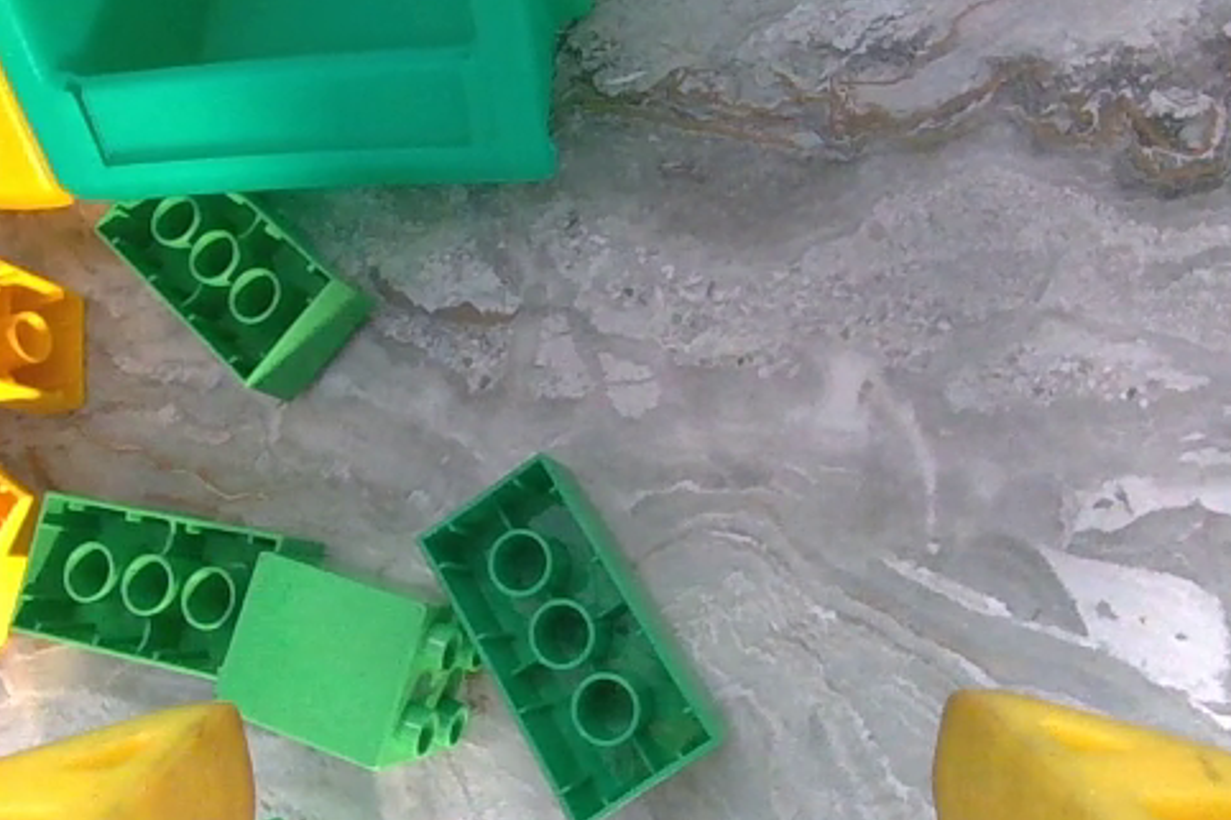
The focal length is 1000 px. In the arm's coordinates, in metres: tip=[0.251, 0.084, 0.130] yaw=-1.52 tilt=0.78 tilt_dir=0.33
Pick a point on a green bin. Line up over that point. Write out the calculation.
Green bin: pixel (277, 136)
Going straight down, the gripper lands at: (746, 707)
Offset right in the picture: about -0.088 m
Offset up in the picture: about 0.121 m
Picture right, in the arm's axes = (cos(yaw), sin(yaw)) = (cos(-1.52), sin(-1.52)) = (0.051, -0.999)
Picture up, in the arm's axes = (-sin(yaw), cos(yaw)) = (0.999, 0.051)
Move = offset right * picture right + offset up * picture up = -0.088 * (0.051, -0.999) + 0.121 * (0.999, 0.051) = (0.116, 0.094) m
Goal = tip + move = (0.251, 0.084) + (0.116, 0.094) = (0.367, 0.178) m
Distance to move = sqrt(0.116^2 + 0.094^2) = 0.149 m
Lined up already (within 0.02 m)? 0.149 >= 0.02, so no
